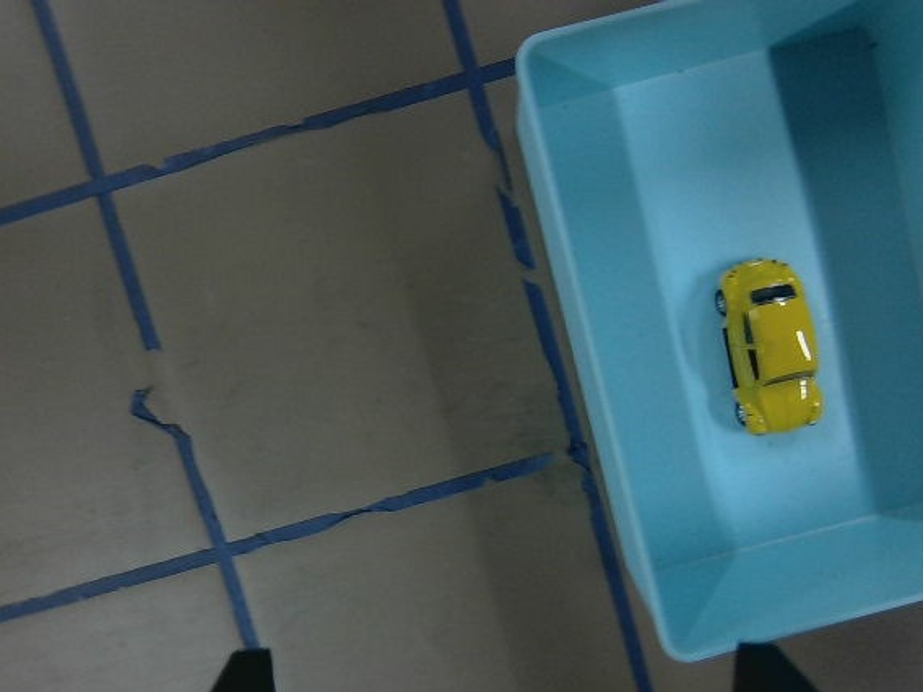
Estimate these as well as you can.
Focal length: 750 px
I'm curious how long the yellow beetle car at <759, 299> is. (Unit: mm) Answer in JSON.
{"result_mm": 104}
